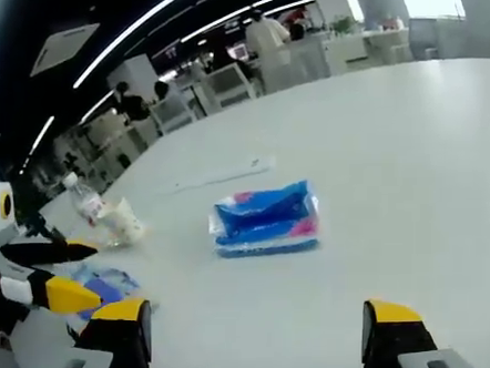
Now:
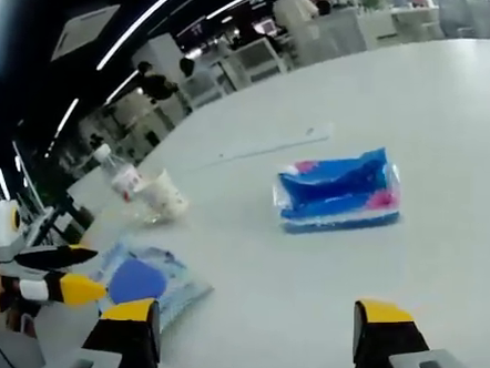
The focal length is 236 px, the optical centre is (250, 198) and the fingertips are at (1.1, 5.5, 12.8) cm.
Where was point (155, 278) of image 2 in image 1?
[113, 296]
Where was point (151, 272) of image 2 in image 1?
[110, 290]
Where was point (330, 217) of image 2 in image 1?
[257, 244]
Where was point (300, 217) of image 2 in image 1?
[233, 244]
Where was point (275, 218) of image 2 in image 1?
[212, 245]
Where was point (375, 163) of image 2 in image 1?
[296, 195]
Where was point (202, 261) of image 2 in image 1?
[153, 281]
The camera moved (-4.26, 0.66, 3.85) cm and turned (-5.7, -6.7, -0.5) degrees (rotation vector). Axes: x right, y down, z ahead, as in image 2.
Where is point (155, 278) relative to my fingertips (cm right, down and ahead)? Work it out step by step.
In image 1: (113, 296)
Lens distortion: too large to triangulate
Depth ≈ 26.8 cm
Right of the camera ≈ -12.0 cm
Down from the camera ≈ 10.2 cm
Offset = (right, down, depth) − fingertips = (-12.0, 10.2, 26.8) − (1.1, 5.5, 12.8) = (-13.1, 4.7, 14.0) cm
Would the fingertips close on that exact spot? no
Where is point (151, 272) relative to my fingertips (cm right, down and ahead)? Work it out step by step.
In image 1: (110, 290)
Lens distortion: too large to triangulate
Depth ≈ 28.1 cm
Right of the camera ≈ -13.2 cm
Down from the camera ≈ 9.8 cm
Offset = (right, down, depth) − fingertips = (-13.2, 9.8, 28.1) − (1.1, 5.5, 12.8) = (-14.3, 4.3, 15.3) cm
Would the fingertips close on that exact spot? no
